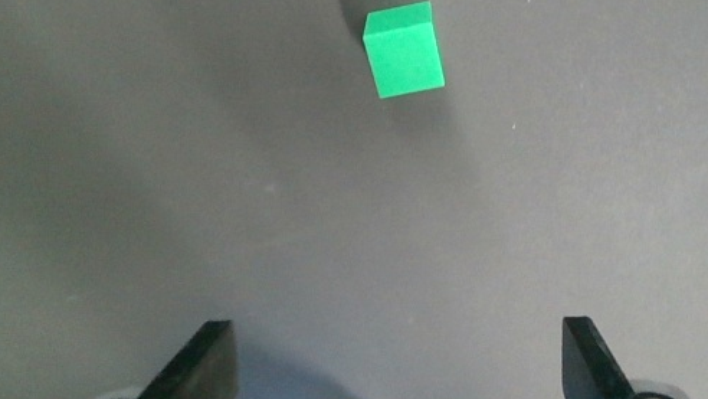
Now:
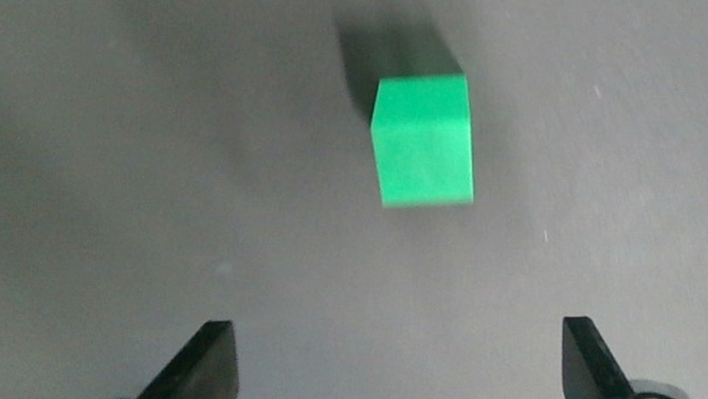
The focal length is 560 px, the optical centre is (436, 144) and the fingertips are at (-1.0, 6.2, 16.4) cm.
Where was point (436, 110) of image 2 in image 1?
[409, 20]
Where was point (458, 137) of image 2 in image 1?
[427, 35]
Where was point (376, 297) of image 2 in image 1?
[391, 199]
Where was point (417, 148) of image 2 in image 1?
[398, 48]
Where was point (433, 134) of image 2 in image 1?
[408, 36]
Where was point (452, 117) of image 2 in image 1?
[420, 22]
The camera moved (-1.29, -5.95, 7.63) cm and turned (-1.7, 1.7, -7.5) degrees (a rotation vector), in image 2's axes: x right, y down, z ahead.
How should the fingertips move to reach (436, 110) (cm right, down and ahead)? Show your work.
Match in image 1: (409, 20)
Lens distortion: small
Corrected for the turn = (409, 20) rotated by (1.7, -1.7, 7.5) degrees = (410, -1)
Shift in y = -1 - 110 = -111 px
Pixels from centre = -1 - 144 = -145 px
Depth = (focal length * move down - pixels from centre * move ahead) / shift = (560 * (-5.95) - (-145) * 7.63) / (-111) = (-3332 - (-1106.35)) / (-111) = -2225.65 / (-111) = 20.1 cm
Right of the camera = (x - centre x) * depth / focal length = (436 - 436) * 20.1 / 560 = 0.0 cm
Down from the camera = (y - centre y) * depth / focal length = (110 - 144) * 20.1 / 560 = -1.2 cm
From the fingertips = (right, down, depth) - fingertips = (0.0, -1.2, 20.1) - (-1.0, 6.2, 16.4) = (1.0, -7.4, 3.7) cm
Would the fingertips close on that exact spot? no
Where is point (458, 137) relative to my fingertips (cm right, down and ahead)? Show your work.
Match in image 1: (427, 35)
Lens distortion: small
Corrected for the turn = (427, 35) rotated by (1.7, -1.7, 7.5) degrees = (426, 16)
Shift in y = 16 - 137 = -121 px
Pixels from centre = 16 - 144 = -128 px
Depth = (focal length * move down - pixels from centre * move ahead) / shift = (560 * (-5.95) - (-128) * 7.63) / (-121) = (-3332 - (-976.64)) / (-121) = -2355.36 / (-121) = 19.5 cm
Right of the camera = (x - centre x) * depth / focal length = (458 - 436) * 19.5 / 560 = 0.8 cm
Down from the camera = (y - centre y) * depth / focal length = (137 - 144) * 19.5 / 560 = -0.2 cm
From the fingertips = (right, down, depth) - fingertips = (0.8, -0.2, 19.5) - (-1.0, 6.2, 16.4) = (1.8, -6.4, 3.1) cm
Would the fingertips close on that exact spot? no
